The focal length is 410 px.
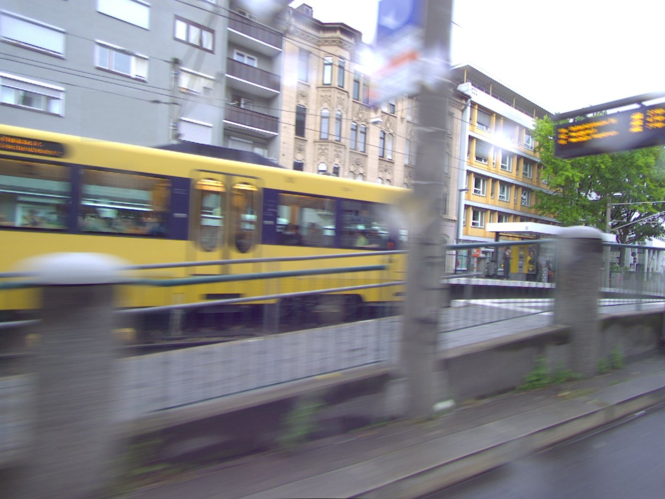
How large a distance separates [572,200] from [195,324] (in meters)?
49.2

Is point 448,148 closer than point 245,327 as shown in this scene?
Yes

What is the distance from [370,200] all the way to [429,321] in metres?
7.50

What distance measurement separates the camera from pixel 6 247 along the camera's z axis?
6.73 metres

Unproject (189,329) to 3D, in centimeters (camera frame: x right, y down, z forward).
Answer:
(-308, 166, 874)

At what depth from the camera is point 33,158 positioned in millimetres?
6937

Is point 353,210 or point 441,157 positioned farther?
point 353,210

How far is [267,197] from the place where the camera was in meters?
9.13

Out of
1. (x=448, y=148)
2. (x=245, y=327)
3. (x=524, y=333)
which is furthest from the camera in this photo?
(x=245, y=327)

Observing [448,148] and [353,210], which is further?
[353,210]

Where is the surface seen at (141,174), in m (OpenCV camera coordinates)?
(-3.65, -1.38, 7.78)

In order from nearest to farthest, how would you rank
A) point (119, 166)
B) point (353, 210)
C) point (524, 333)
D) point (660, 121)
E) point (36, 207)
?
point (524, 333)
point (660, 121)
point (36, 207)
point (119, 166)
point (353, 210)

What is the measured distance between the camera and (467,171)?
42.1m

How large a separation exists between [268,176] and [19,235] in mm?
4693

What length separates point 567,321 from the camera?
468 cm

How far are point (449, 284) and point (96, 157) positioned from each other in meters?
6.81

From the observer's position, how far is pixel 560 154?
732cm

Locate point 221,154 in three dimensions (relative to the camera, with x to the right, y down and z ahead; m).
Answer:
(-2.46, -2.03, 9.02)

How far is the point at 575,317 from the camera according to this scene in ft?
15.2

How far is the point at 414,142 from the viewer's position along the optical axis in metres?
3.44

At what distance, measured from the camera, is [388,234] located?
11.0 meters

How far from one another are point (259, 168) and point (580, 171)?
49164mm

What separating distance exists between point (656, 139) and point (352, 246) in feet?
20.7
